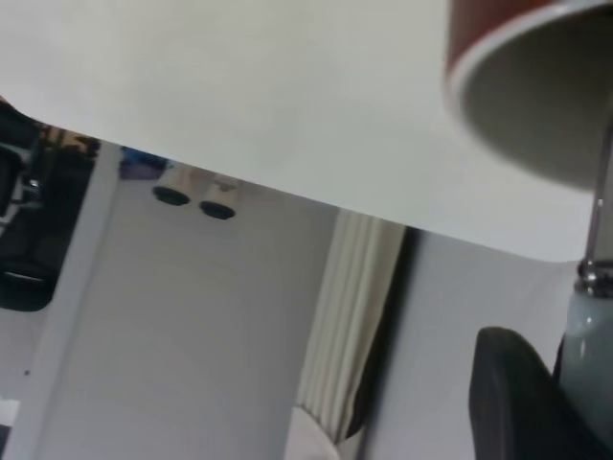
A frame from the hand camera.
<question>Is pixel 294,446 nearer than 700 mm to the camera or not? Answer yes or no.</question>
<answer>No</answer>
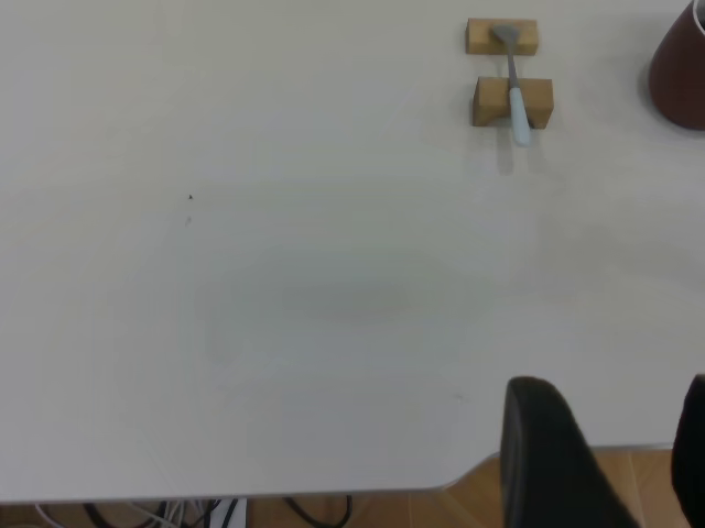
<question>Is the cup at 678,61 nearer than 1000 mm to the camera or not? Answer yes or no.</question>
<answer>Yes</answer>
